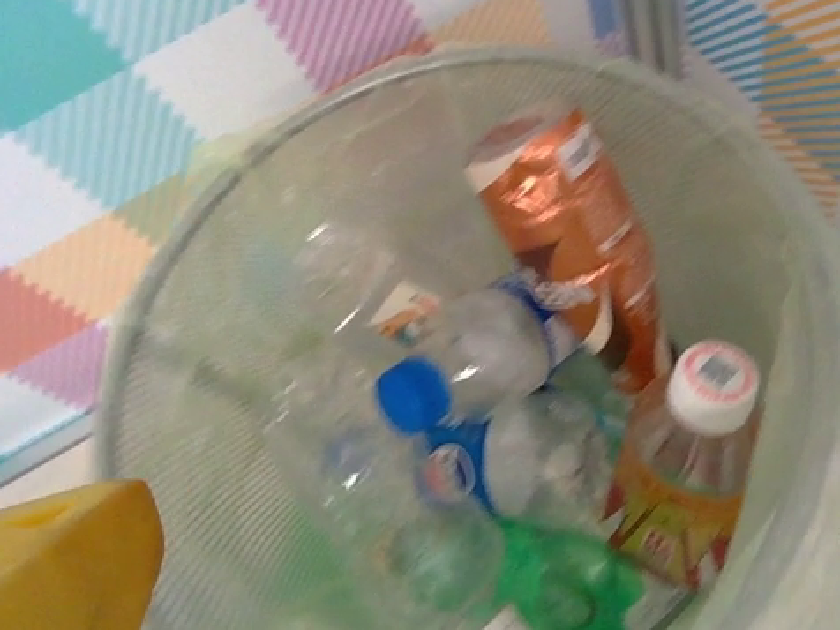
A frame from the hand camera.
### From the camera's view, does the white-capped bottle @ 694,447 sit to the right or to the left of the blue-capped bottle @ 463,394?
right

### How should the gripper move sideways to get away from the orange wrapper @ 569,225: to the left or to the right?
left

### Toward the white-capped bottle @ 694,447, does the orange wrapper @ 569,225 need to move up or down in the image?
down

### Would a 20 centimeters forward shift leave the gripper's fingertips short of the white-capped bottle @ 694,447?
no

